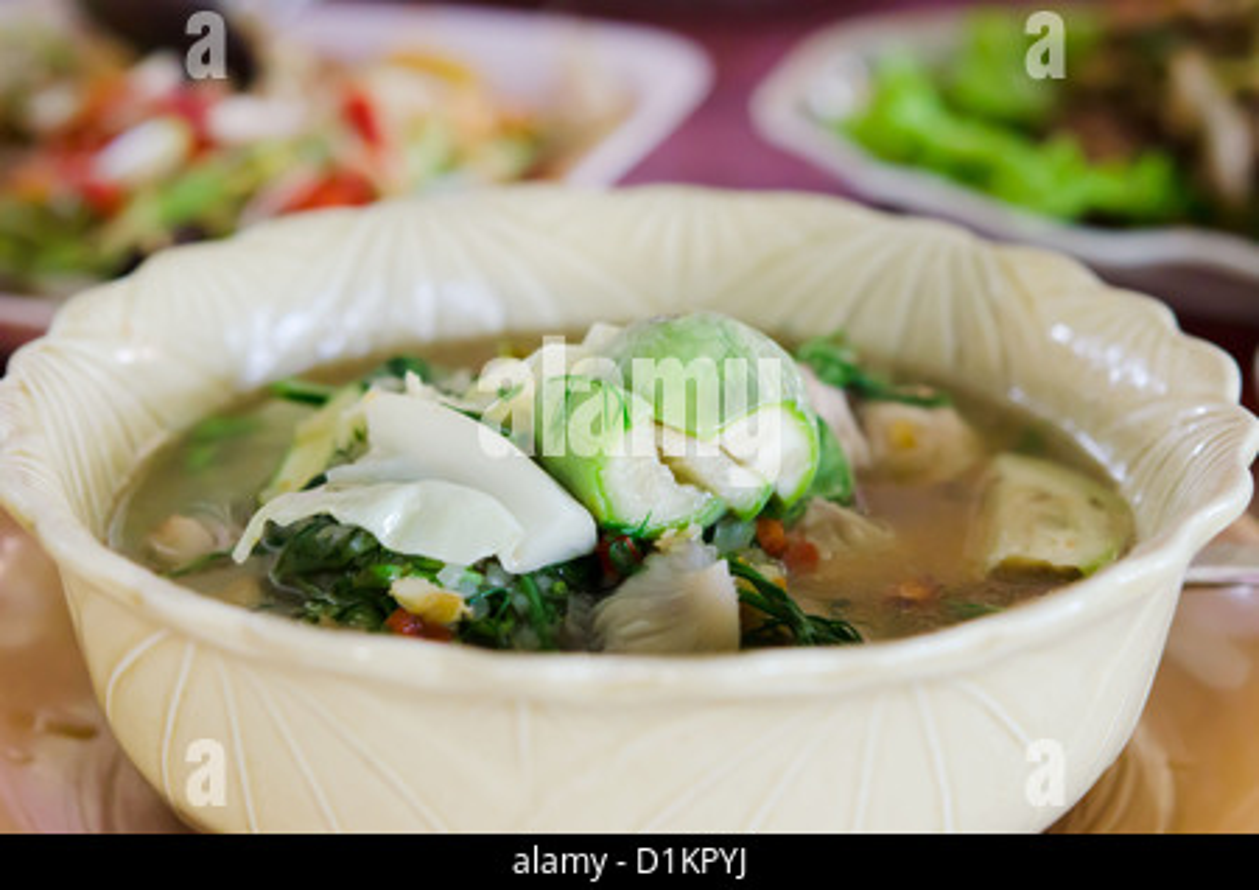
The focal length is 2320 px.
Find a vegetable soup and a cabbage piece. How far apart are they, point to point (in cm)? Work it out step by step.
Vegetable soup: at (625, 499), depth ≈ 35.4 cm
Cabbage piece: at (401, 519), depth ≈ 35.5 cm
Difference across the image ≈ 3.4 cm
Depth difference = 35.5 - 35.4 = 0.1 cm
Straight-line distance = √(difference across the image² + depth difference²) = √(3.4² + 0.1²) = 3.4 cm
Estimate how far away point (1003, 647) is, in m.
0.31
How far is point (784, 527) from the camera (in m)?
0.39
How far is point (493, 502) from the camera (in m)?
0.35
